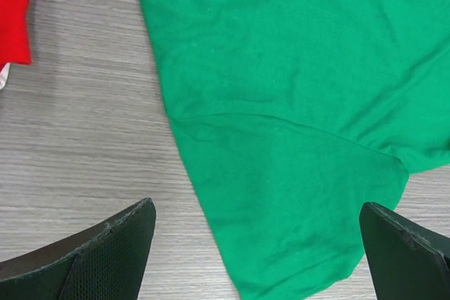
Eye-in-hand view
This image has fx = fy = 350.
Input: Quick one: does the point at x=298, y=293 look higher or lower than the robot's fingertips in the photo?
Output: lower
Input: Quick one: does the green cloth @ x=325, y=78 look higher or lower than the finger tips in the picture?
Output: higher
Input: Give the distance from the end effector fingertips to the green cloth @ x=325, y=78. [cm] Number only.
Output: 18
